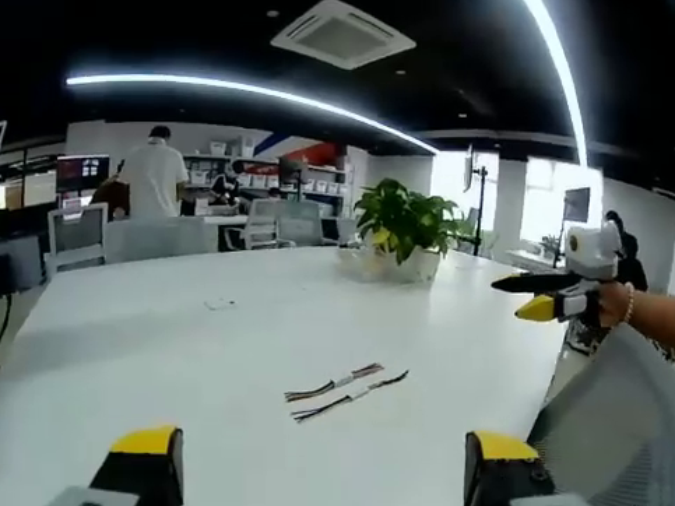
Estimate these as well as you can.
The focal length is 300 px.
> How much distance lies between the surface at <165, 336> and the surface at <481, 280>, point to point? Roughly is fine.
approx 116 centimeters
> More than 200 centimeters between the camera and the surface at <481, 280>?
no
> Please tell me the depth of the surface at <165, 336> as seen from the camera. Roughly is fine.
It's about 43 centimeters away.
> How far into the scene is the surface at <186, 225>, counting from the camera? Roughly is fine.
109 centimeters or so.
